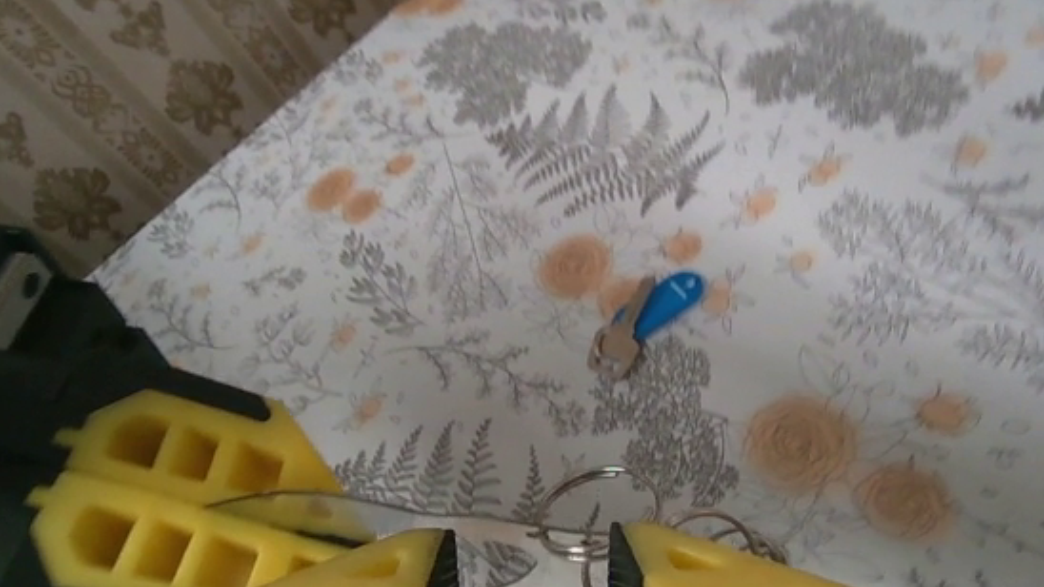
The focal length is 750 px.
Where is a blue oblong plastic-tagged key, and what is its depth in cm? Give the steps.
Location: (681, 288)
Endpoints: (637, 321), (701, 276)
Apparent size = √((701 - 637)² + (321 - 276)²) = 78 px
True size ≈ 3.7 cm
Depth = focal length × true size / apparent size = 750 × 3.7 / 78 = 35.6 cm
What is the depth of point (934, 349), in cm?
29.2
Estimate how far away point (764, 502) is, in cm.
28.4
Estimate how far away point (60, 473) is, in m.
0.143
